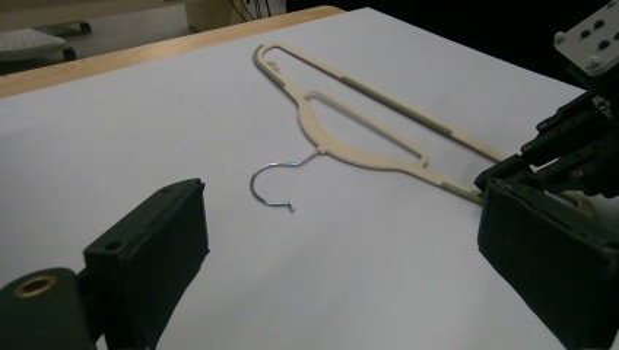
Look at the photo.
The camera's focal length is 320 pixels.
depth at point (507, 336): 7 in
depth at point (5, 190): 9 in
distant one of point (432, 53), point (307, 15): Point (307, 15)
point (117, 178) / point (507, 336) distance: 12 in
depth of point (329, 145): 12 in
